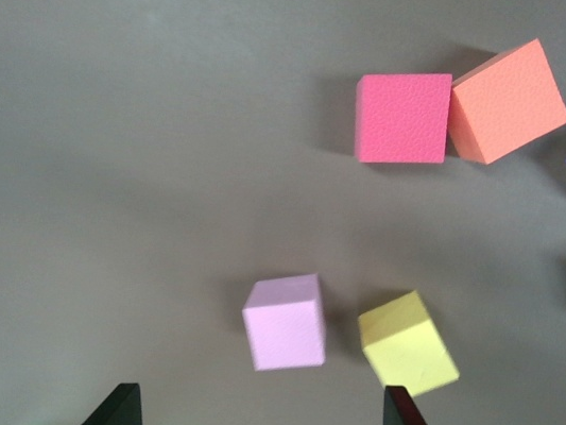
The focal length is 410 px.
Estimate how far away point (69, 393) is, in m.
0.47
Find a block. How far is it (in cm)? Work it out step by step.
Location: (508, 103)
Edge pixels: (482, 65), (522, 145)
Size in pixels = √((522 − 482)² + (145 − 65)²) = 89 px
Physical size ≈ 6.2 cm
Distance = focal length × physical size ÷ size in pixels = 410 × 6.2 ÷ 89 = 28.6 cm
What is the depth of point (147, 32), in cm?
34.5
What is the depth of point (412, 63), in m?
0.33
